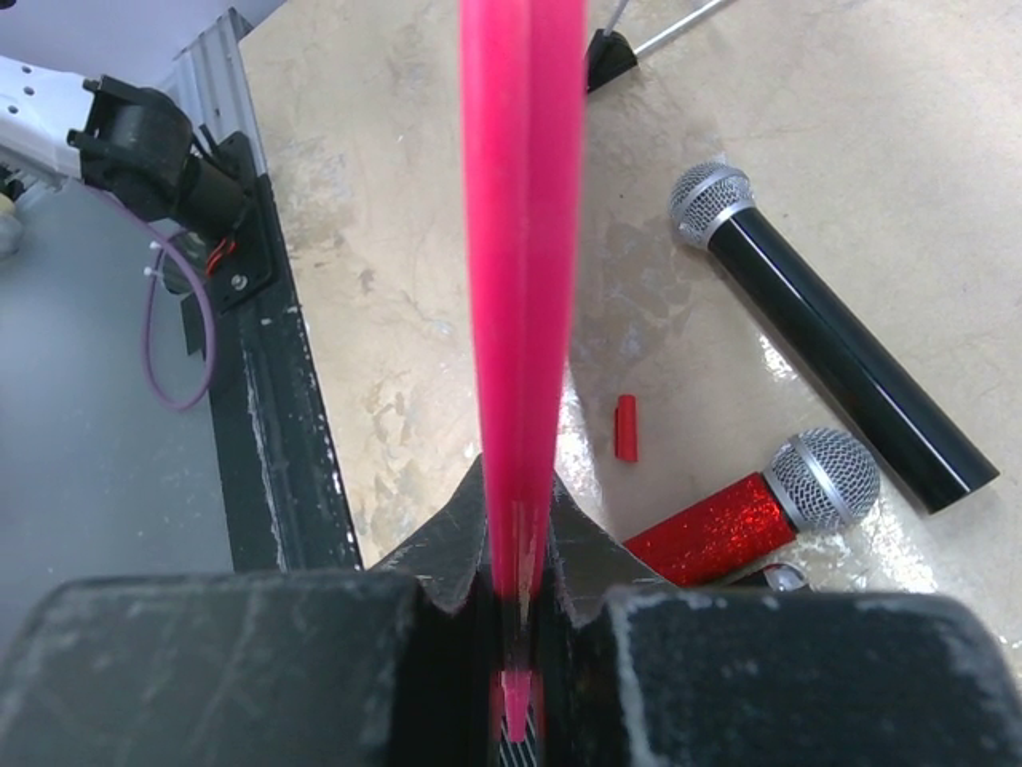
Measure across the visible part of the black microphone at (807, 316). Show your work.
Physical span ≈ 22.3 cm
Endpoints: (685, 173), (962, 497)
Apparent span = √((962 - 685)² + (497 - 173)²) = 426 px
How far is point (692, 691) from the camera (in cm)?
3.7
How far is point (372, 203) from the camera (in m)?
0.535
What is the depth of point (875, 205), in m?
0.360
